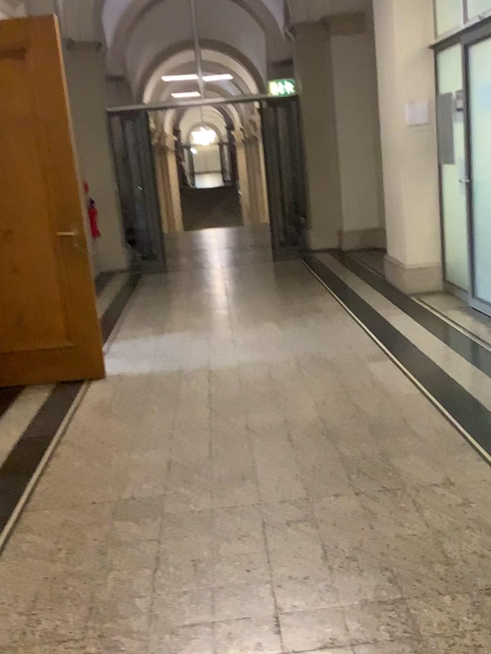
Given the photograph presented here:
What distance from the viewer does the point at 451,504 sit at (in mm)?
3135

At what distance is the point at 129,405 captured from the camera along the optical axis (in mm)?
4792

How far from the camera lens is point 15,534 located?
325 cm

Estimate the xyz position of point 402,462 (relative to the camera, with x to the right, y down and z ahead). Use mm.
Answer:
(702, 606, 3593)

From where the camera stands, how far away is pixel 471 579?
8.51ft

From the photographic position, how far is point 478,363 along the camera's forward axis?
16.0 feet

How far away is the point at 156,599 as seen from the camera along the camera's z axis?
2666 mm

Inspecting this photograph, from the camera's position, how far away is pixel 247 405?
4597 mm

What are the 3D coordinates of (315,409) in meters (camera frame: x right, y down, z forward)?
(0.38, 0.45, 4.42)

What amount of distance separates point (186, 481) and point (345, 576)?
1.11 m

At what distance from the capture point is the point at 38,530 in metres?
3.26

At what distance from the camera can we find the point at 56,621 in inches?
102

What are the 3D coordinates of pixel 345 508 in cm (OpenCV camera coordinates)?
(40, 72, 319)
